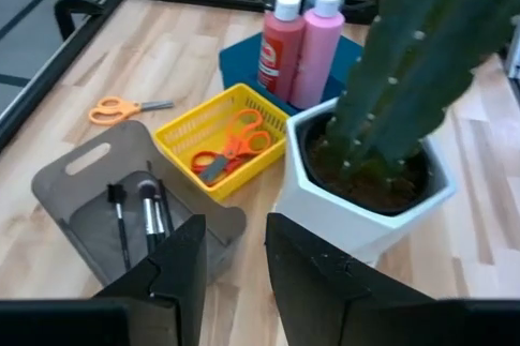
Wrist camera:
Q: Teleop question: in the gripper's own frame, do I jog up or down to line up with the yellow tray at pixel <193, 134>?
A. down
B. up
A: A. down
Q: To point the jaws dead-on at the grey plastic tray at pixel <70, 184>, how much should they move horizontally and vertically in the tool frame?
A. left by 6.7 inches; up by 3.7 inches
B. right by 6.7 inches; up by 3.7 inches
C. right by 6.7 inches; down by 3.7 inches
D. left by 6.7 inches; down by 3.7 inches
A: D. left by 6.7 inches; down by 3.7 inches
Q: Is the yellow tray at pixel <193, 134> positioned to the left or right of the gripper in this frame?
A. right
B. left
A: B. left
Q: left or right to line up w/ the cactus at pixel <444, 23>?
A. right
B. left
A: A. right
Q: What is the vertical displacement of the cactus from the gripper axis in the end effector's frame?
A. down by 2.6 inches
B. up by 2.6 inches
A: B. up by 2.6 inches
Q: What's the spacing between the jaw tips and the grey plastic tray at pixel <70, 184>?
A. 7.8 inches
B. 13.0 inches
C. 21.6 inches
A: B. 13.0 inches
